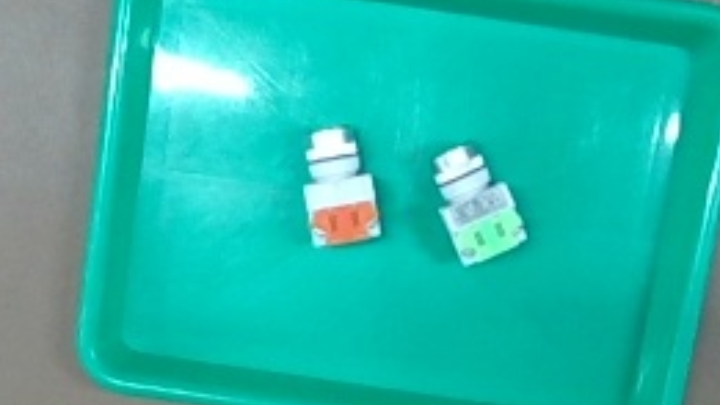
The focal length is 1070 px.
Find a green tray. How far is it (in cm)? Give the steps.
Location: (222, 304)
Edges: (101, 153), (715, 242)
Span in pixels = √((715 − 101)² + (242 − 153)²) = 620 px
Actual span ≈ 33.6 cm
Distance = focal length × actual span / span in pixels = 1070 × 33.6 / 620 = 58.0 cm
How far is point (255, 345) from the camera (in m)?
0.618
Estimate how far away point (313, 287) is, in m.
0.612
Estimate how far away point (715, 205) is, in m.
0.574
